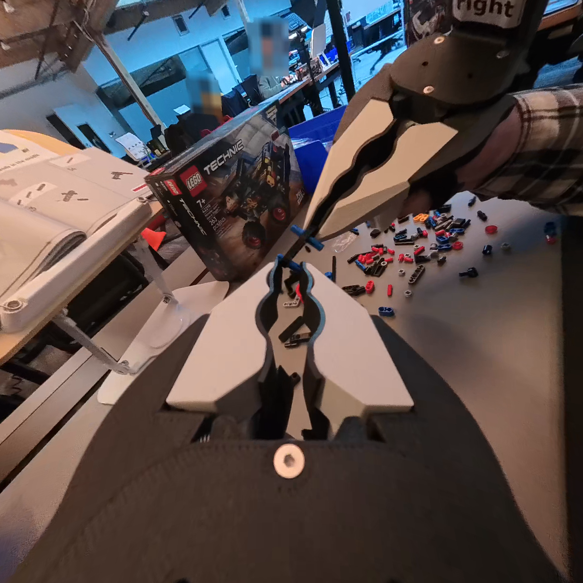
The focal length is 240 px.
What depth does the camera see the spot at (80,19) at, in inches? 180.5 in
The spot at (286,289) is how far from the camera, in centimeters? 36.1 cm
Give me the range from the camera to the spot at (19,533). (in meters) 0.261 m
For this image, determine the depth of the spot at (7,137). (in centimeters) 33.5 cm
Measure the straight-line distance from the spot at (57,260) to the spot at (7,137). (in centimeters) 24.9 cm
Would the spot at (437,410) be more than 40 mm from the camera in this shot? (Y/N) Y
